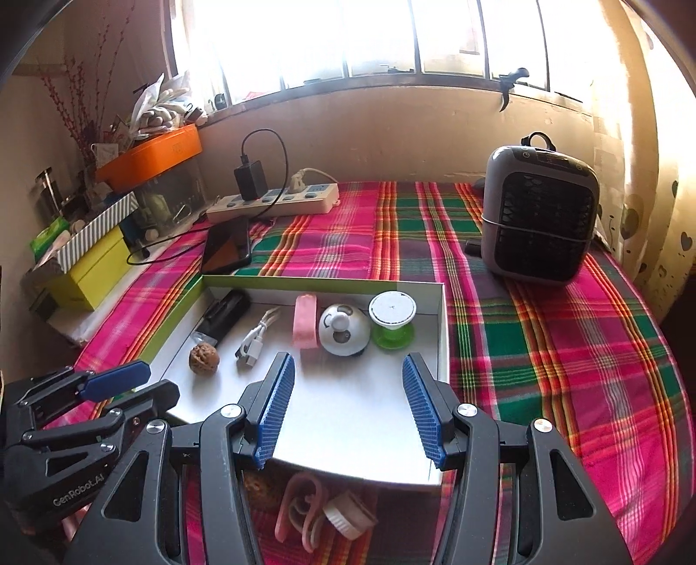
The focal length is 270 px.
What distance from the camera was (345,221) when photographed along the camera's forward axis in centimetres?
37.9

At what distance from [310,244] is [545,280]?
279 mm

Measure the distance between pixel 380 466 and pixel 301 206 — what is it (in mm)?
377

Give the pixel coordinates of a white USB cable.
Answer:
(254, 339)

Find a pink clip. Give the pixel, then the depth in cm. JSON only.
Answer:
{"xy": [302, 508], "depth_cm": 11.1}

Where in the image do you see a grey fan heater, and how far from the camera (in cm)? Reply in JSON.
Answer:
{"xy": [539, 214], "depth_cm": 18.3}

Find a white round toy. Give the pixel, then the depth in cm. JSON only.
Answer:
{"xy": [344, 330], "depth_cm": 19.9}

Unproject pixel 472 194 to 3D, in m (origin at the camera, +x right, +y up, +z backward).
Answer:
(0.224, 0.172, -0.417)

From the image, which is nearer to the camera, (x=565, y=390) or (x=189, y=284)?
(x=565, y=390)

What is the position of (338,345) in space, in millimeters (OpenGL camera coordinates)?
(-5, -40, -196)

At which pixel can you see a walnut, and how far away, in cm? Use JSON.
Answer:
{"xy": [203, 357], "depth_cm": 18.9}

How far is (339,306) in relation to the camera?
0.716ft

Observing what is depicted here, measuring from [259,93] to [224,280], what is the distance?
1.581 feet

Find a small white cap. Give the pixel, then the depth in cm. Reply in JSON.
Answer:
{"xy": [350, 515], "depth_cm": 9.8}

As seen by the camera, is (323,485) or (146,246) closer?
(323,485)

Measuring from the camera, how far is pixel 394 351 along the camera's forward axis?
20.1cm

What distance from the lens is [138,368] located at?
0.141 m

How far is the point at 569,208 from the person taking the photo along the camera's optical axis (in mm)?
165

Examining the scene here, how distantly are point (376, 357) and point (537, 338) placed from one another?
0.142 m

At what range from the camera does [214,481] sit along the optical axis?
4.6cm

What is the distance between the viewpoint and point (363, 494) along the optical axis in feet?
0.408

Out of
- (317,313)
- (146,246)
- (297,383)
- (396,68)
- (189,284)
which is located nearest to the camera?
(297,383)

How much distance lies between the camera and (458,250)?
0.293 m
